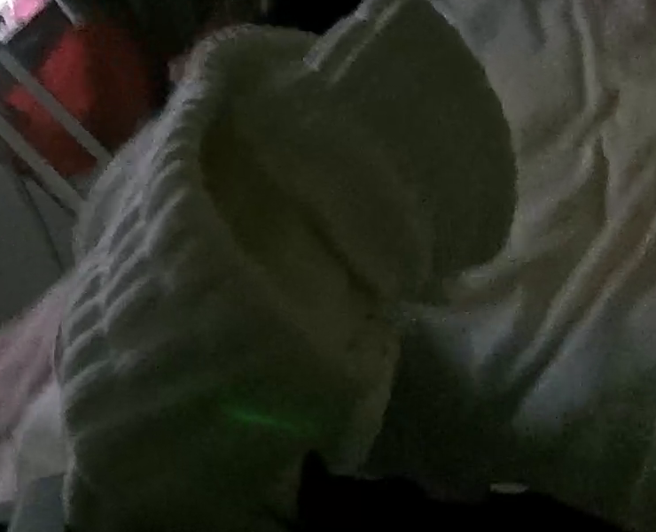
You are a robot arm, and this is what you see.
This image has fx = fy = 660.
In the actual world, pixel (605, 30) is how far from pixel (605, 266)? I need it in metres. 0.223 metres.
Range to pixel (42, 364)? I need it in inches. 21.0 inches.
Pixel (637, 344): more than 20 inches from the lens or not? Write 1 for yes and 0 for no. 0
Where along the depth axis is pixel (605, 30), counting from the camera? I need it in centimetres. 41.8 centimetres.
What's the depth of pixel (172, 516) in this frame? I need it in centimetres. 8.1 centimetres.
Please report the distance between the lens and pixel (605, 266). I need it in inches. 11.3 inches.
